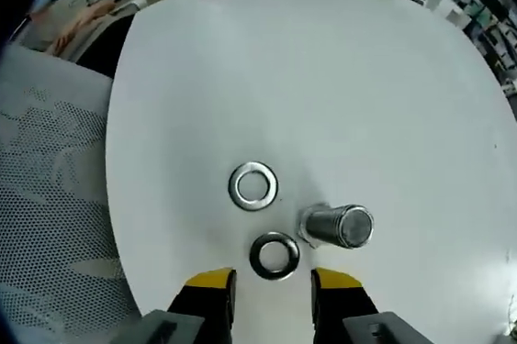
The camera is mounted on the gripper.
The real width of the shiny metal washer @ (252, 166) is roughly 1.4in.
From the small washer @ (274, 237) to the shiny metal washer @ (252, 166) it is 2.2in.
